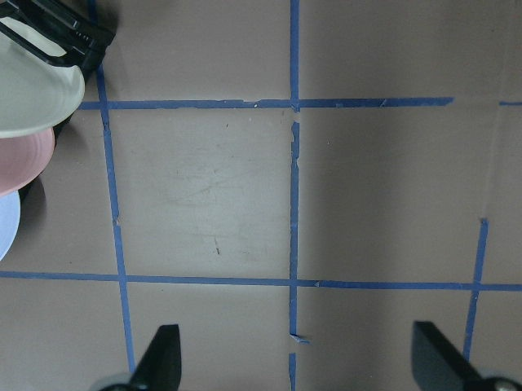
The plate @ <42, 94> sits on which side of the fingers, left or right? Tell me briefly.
I'd say left.
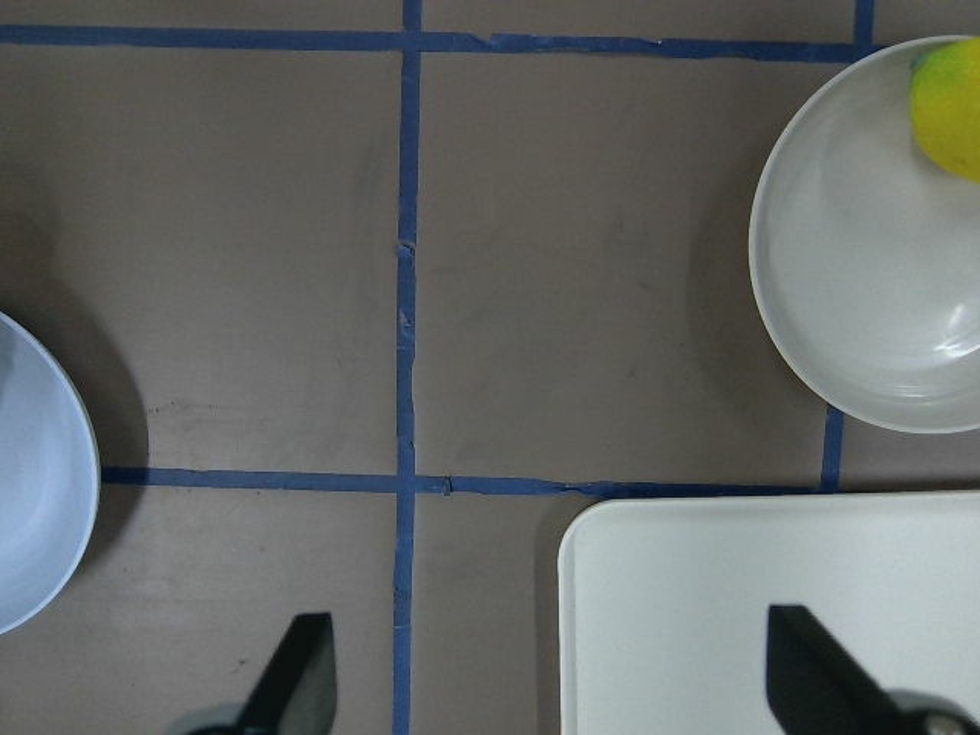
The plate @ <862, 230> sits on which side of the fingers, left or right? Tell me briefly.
I'd say right.
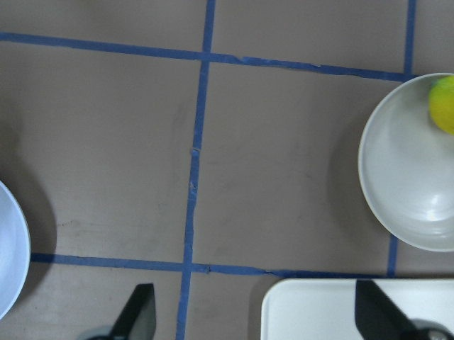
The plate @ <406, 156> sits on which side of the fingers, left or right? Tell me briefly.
I'd say right.
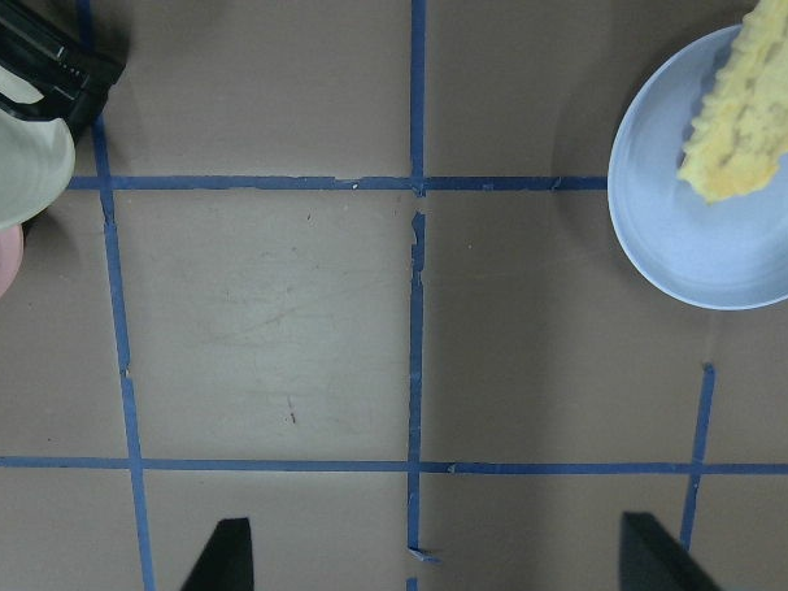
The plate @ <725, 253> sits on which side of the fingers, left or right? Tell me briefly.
I'd say right.
